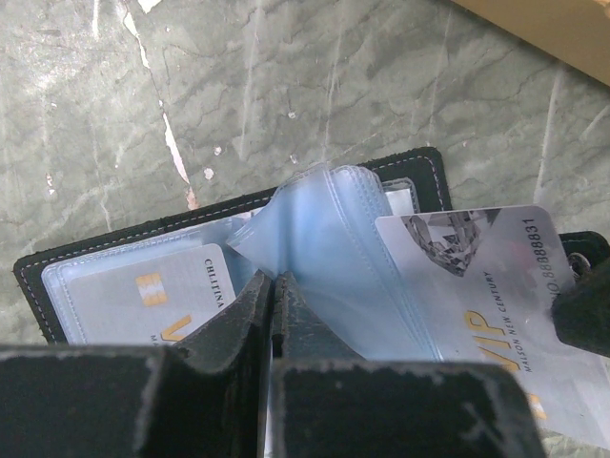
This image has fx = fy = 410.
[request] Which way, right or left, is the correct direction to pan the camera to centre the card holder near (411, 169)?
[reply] Right.
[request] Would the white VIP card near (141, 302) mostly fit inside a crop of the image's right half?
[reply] No.
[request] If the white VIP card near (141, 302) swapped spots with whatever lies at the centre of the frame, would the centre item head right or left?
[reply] Left.
